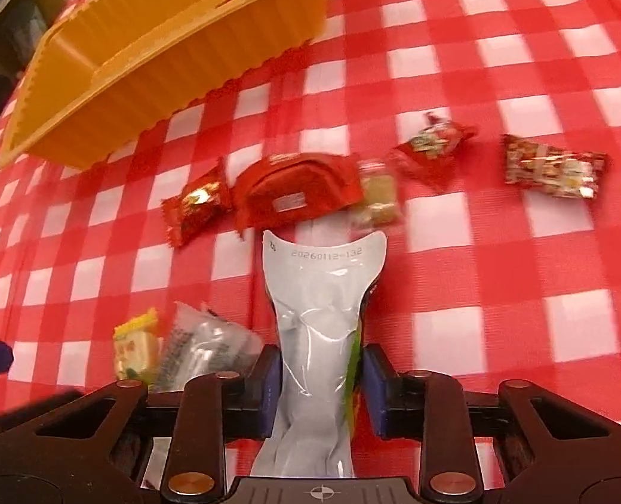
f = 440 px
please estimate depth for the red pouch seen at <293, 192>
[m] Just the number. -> 0.204
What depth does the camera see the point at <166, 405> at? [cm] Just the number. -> 8.8
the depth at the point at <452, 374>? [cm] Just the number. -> 16.5
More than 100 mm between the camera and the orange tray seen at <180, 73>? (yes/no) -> yes
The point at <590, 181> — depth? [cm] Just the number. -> 16.1
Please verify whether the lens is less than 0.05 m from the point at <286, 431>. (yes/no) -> no
